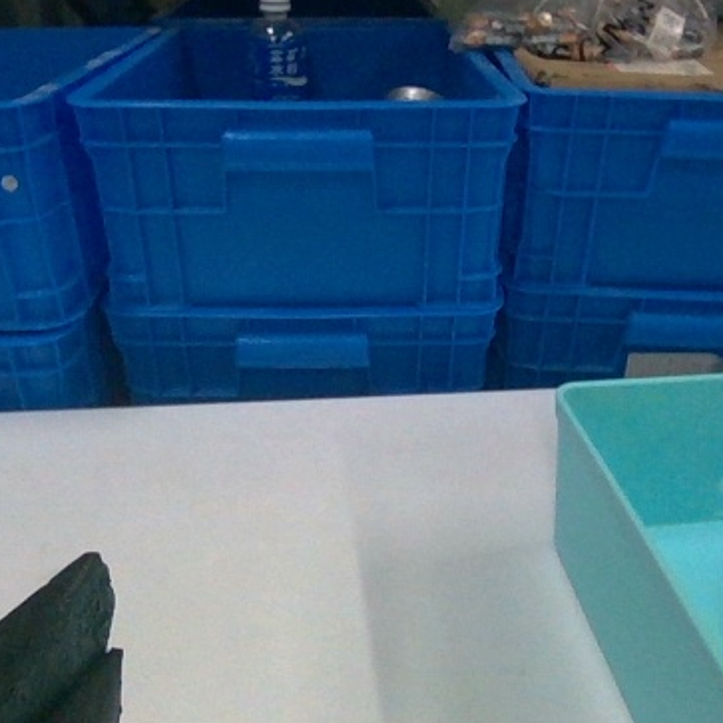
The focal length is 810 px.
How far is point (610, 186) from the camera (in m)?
0.623
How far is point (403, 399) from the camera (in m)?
0.608
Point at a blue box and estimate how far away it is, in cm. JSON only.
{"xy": [640, 188], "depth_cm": 62.3}
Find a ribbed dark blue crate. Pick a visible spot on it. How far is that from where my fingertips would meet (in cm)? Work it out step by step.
Where the fingertips would meet: pixel (447, 566), depth: about 10.0 cm
Ribbed dark blue crate: pixel (343, 198), depth: about 57.9 cm
Forward = object depth - fingertip depth = 57.9 - 10.0 = 47.9 cm
Right of the fingertips: about -3.3 cm
Down from the fingertips: about -15.7 cm
Distance = sqrt(forward^2 + right^2 + down^2) = sqrt(47.9^2 + (-3.3)^2 + (-15.7)^2) = 50.5 cm
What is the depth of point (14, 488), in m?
0.517
